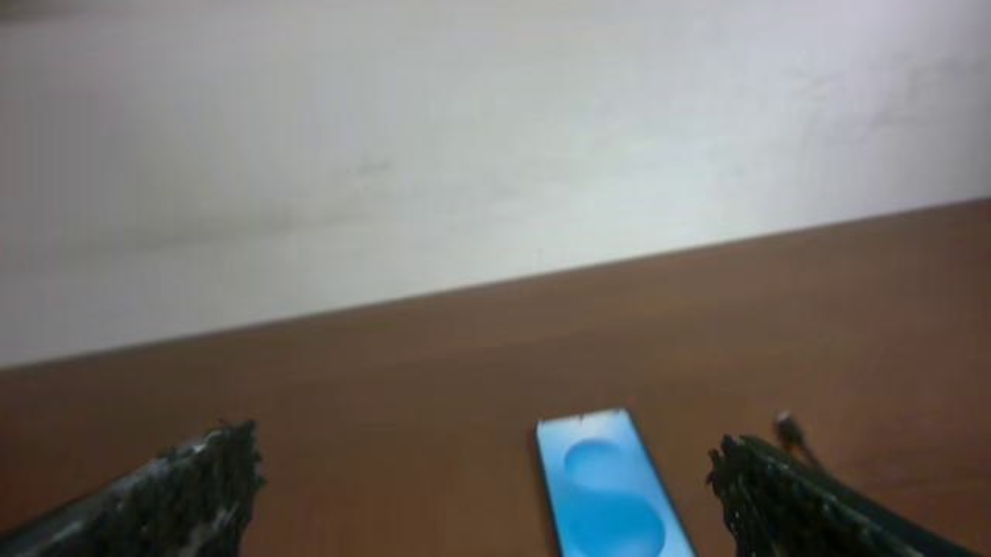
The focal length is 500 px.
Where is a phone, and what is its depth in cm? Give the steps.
Position in the image: (617, 520)
Edges: (550, 502), (659, 480)
Size in the image = sqrt((659 - 550)^2 + (502 - 480)^2) = 111 px
Actual size: about 7.5 cm
Distance from the camera = focal length * actual size / size in the image = 500 * 7.5 / 111 = 33.8 cm
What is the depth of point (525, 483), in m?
0.35
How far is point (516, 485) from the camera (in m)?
0.35
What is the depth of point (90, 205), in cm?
55.5
